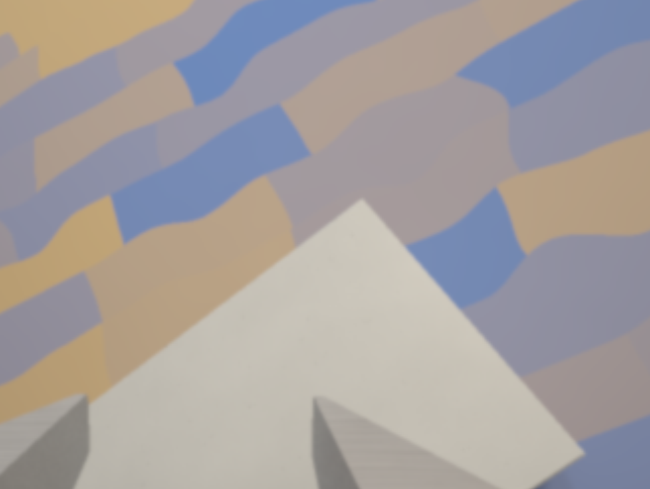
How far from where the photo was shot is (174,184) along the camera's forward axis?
33.2cm

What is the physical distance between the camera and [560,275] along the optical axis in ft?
0.911

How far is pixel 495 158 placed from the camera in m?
0.302

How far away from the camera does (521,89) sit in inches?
12.26

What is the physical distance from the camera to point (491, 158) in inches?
11.89

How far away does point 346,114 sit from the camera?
326 mm

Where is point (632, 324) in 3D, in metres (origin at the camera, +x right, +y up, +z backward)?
(0.126, -0.035, -0.266)

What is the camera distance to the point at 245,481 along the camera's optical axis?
215mm

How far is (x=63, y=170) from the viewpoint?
35.2cm
